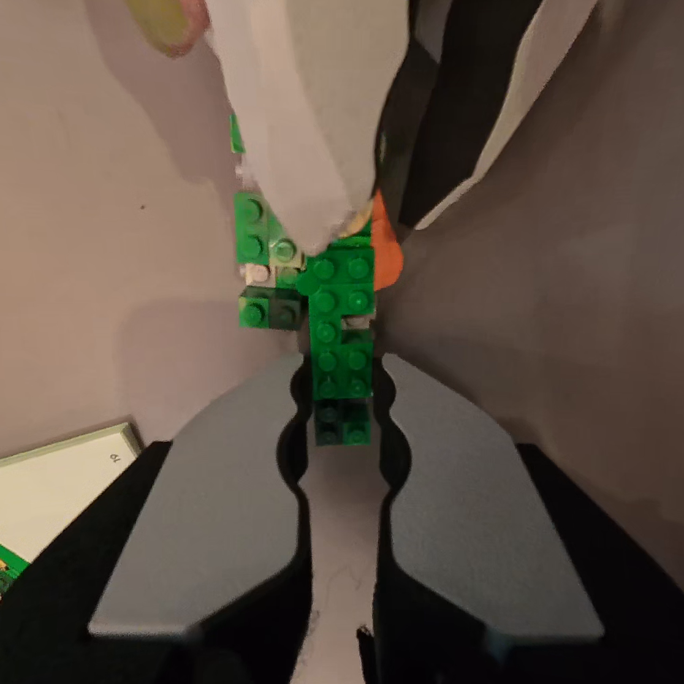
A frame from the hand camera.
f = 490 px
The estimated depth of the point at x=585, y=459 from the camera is 16.8 centimetres.
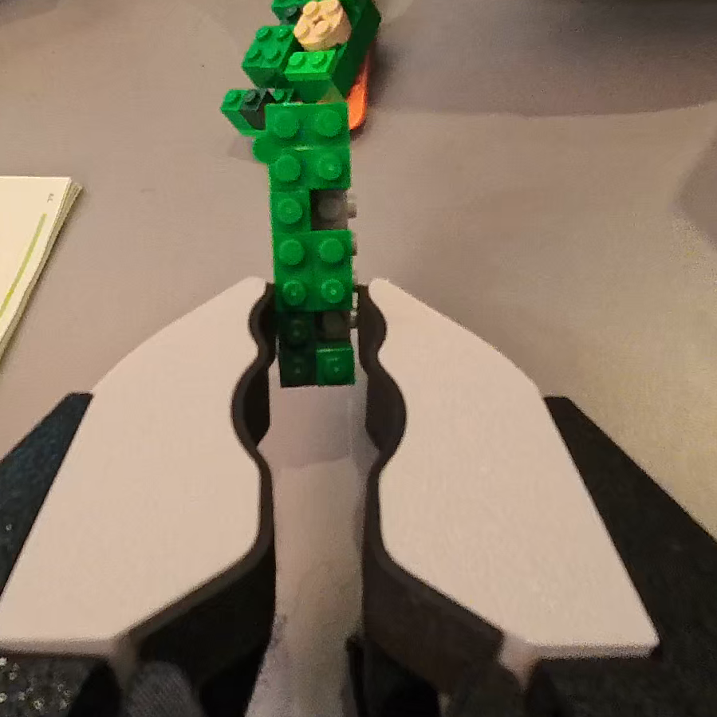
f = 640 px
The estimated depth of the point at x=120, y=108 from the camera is 23.0 centimetres.
